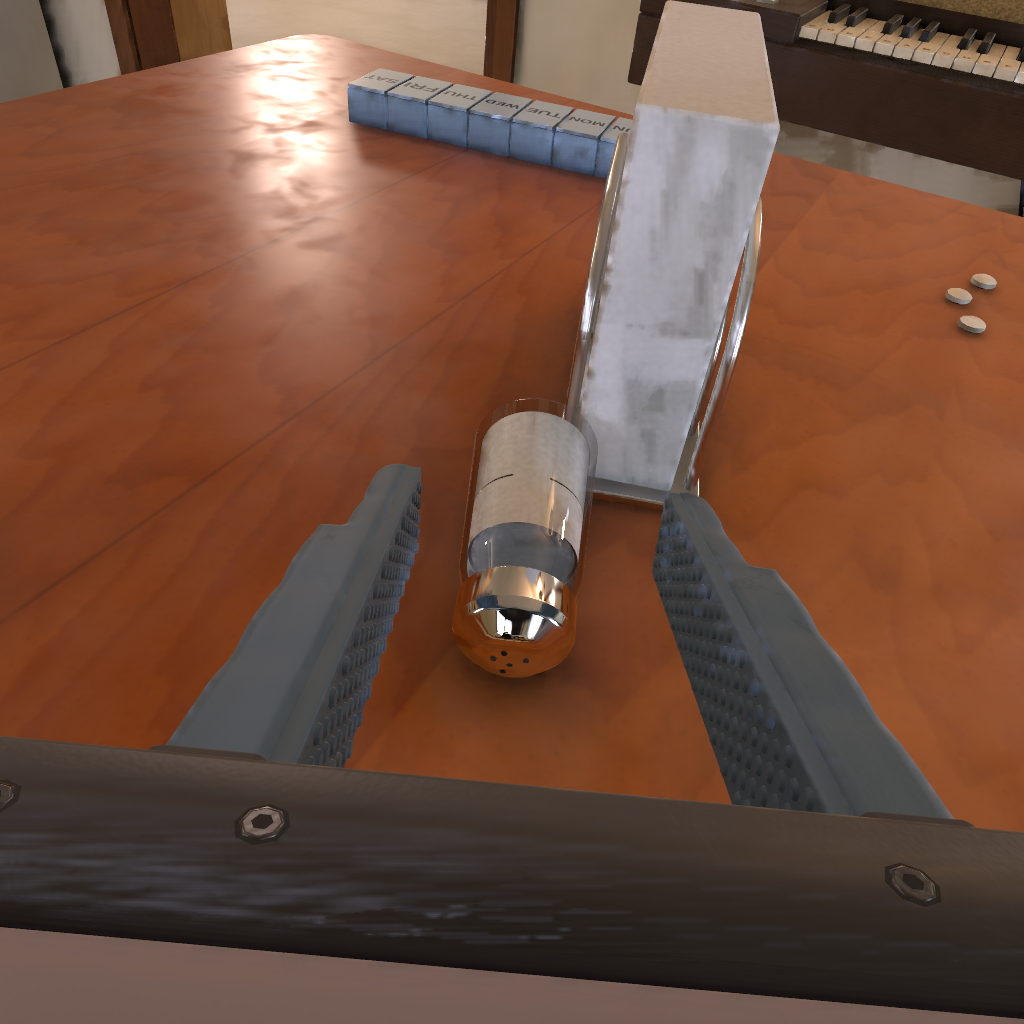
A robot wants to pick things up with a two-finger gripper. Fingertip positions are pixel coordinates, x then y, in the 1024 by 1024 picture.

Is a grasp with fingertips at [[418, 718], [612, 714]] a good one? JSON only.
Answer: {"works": false, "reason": "slips"}

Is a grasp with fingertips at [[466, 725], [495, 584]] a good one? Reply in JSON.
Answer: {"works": true}

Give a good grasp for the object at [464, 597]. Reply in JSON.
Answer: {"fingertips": [[372, 619], [652, 658]]}

